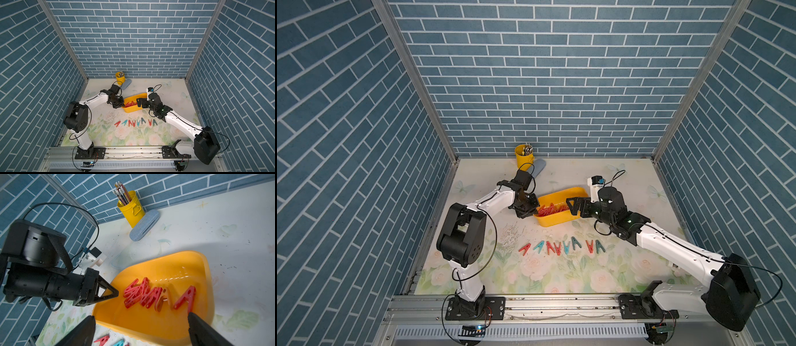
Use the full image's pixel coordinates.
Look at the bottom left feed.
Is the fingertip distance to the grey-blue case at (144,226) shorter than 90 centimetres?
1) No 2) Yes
2
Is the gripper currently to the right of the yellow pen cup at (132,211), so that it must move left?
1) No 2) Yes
2
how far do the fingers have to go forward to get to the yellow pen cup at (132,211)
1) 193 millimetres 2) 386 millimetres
2
